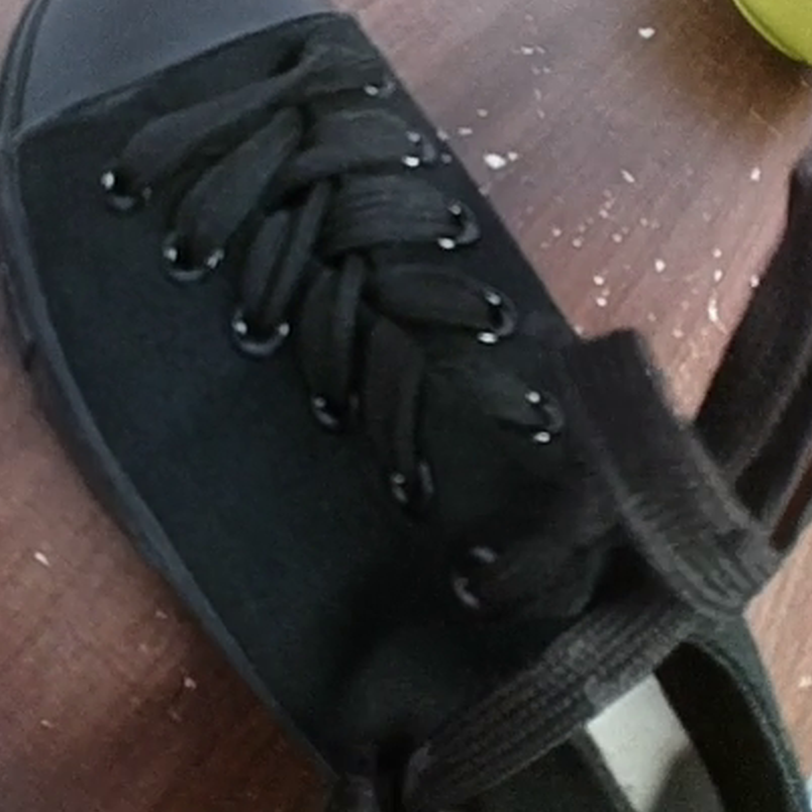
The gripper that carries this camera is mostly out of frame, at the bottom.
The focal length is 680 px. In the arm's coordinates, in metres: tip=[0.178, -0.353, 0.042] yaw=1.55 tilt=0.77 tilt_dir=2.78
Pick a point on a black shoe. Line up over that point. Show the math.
Black shoe: pixel (445, 520)
Where the gripper would land: (352, 736)
Error right in the picture ≈ -0.002 m
Error up in the picture ≈ 0.036 m
Picture right, in the arm's axes = (cos(yaw), sin(yaw)) = (cos(1.55), sin(1.55)) = (0.021, 1.000)
Picture up, in the arm's axes = (-sin(yaw), cos(yaw)) = (-1.000, 0.021)
Move = error right × picture right + error up × picture up = -0.002 × (0.021, 1.000) + 0.036 × (-1.000, 0.021) = (-0.036, -0.001) m
Target = tip + move = (0.178, -0.353) + (-0.036, -0.001) = (0.142, -0.354) m
Distance to move = √((-0.036)² + (-0.001)²) = 0.036 m
Lined up already (within 0.02 m)? 0.036 ≥ 0.02, so no
